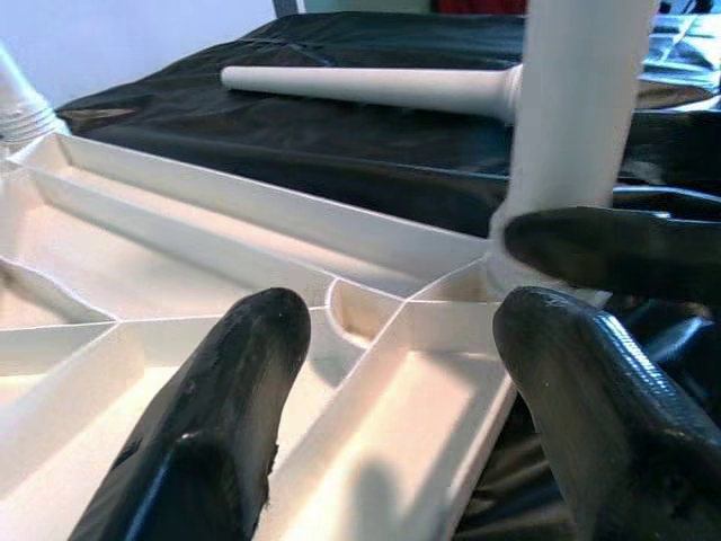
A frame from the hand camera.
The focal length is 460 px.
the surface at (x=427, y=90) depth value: 39.4 cm
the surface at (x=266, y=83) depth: 47.4 cm
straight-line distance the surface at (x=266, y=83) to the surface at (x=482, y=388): 41.4 cm
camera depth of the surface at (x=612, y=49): 12.7 cm
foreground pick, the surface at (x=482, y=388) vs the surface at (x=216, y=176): the surface at (x=482, y=388)
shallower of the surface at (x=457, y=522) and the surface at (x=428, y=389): the surface at (x=457, y=522)
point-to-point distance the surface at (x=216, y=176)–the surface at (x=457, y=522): 23.3 cm
